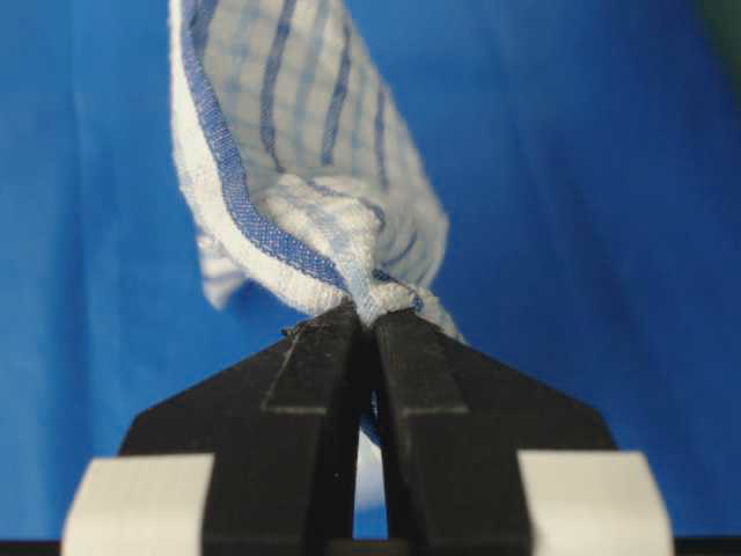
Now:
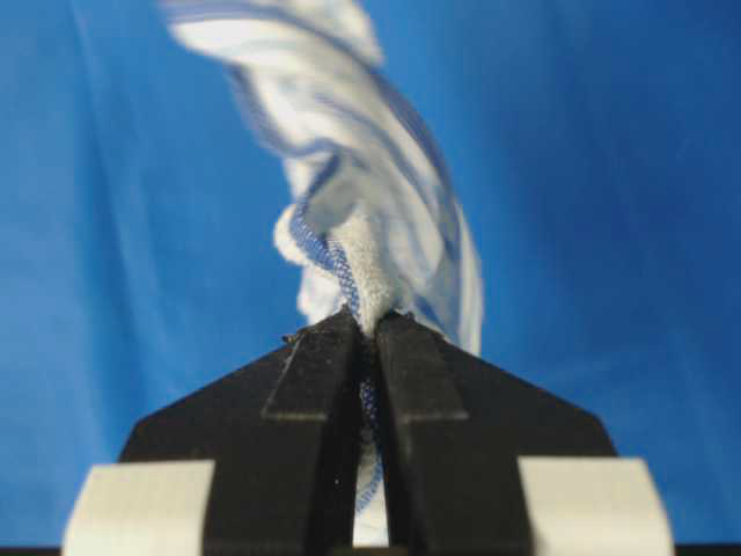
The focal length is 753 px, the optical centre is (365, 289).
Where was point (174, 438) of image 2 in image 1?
on the gripper
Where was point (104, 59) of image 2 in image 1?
[98, 145]
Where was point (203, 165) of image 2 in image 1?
[178, 247]
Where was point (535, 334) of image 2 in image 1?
hidden
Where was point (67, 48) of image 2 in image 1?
[65, 132]
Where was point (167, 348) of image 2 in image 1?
[121, 417]
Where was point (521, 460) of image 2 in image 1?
on the gripper
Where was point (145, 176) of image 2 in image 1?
[122, 253]
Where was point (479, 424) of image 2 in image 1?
on the gripper
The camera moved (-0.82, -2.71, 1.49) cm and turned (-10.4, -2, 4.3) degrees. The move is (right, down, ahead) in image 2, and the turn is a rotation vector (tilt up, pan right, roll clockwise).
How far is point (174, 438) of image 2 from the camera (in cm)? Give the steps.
In image 1: it moves with the camera, so can't triangulate
Estimated depth ≈ 8.2 cm
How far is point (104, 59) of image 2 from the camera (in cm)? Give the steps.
In image 1: (98, 145)
Lens distortion: small
With the camera's turn undone = (98, 145) rotated by (10.4, 2, -4.3) degrees = (99, 20)
Parallax in y = 20 − 59 = -39 px
Pixels from centre = 20 − 289 = -269 px
Depth = (focal length × move down − pixels from centre × move ahead) / parallax = (753 × (-2.71) − (-269) × 1.49) / (-39) = (-2040.63 − (-400.81)) / (-39) = -1639.82 / (-39) = 42.0 cm
